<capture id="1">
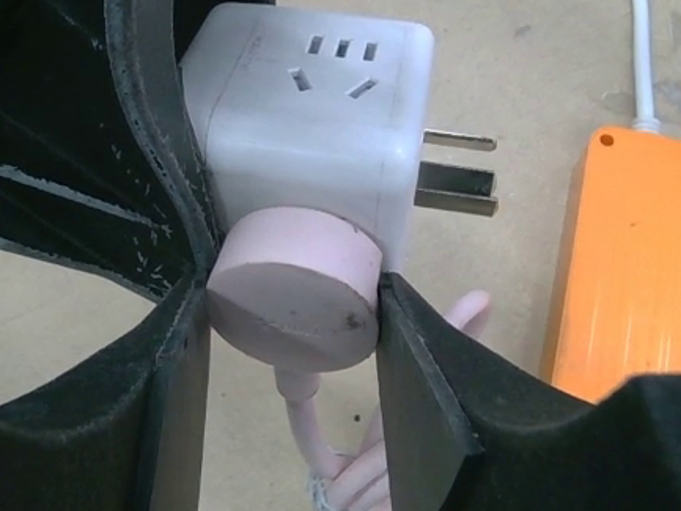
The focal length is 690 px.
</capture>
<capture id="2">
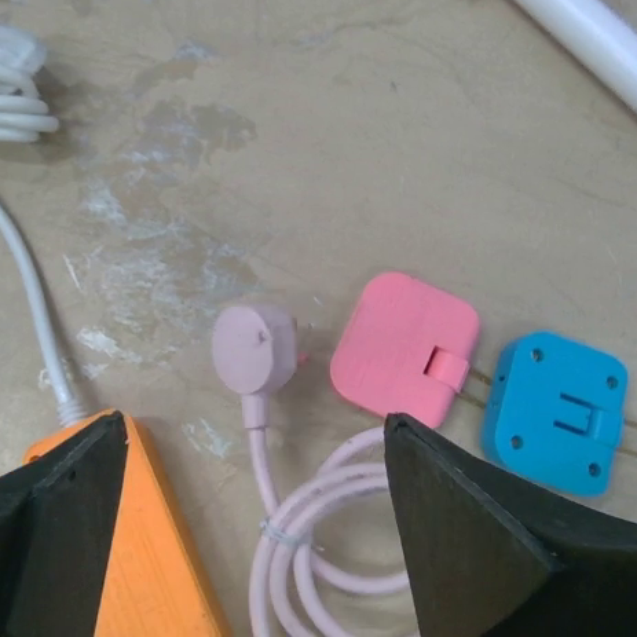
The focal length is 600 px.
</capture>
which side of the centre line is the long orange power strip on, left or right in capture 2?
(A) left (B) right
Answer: (A) left
